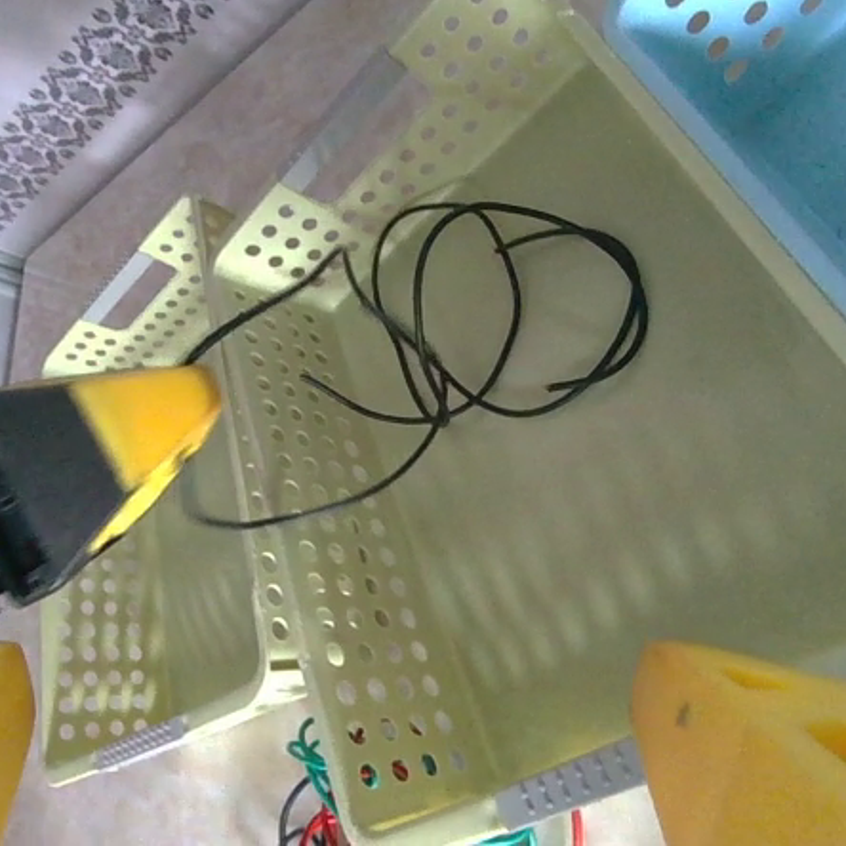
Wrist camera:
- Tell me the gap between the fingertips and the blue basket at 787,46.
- The gap between the jaw tips and the blue basket at 787,46 is about 11.5 inches.
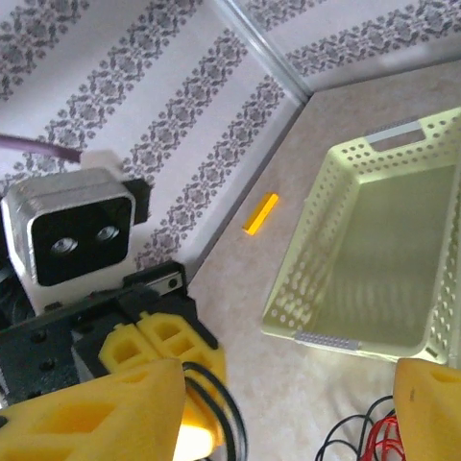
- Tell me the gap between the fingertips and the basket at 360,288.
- The gap between the jaw tips and the basket at 360,288 is about 15.7 inches.
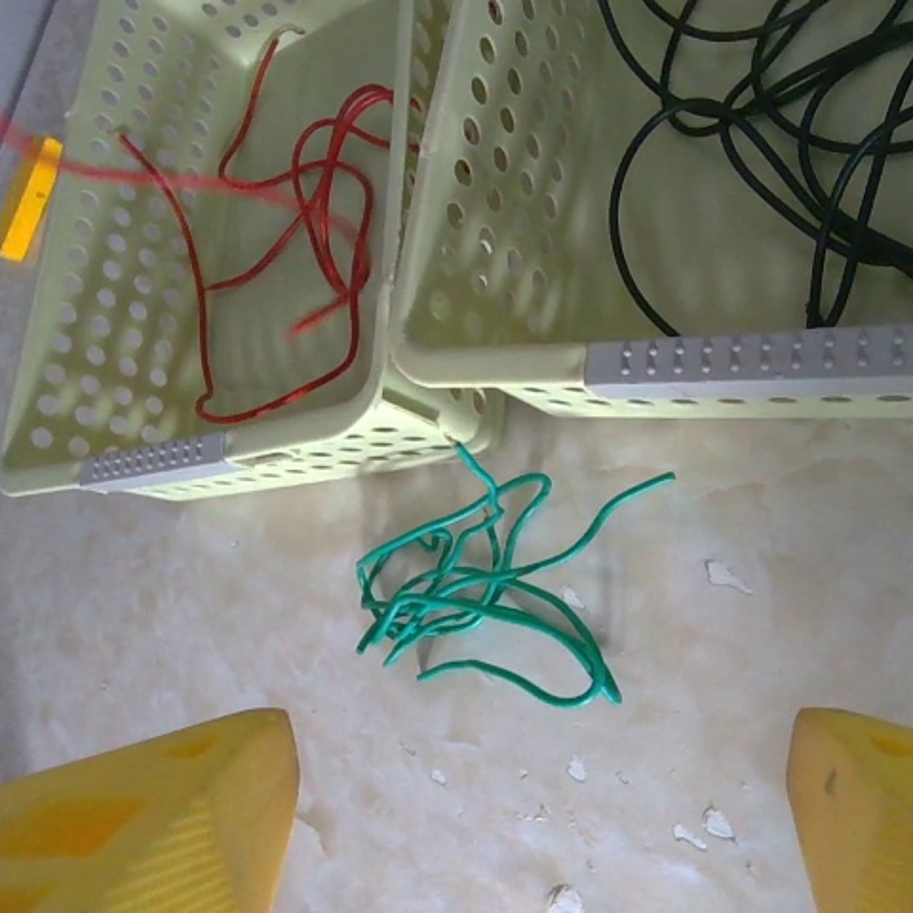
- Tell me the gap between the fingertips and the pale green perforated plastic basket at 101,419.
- The gap between the jaw tips and the pale green perforated plastic basket at 101,419 is about 13.0 inches.
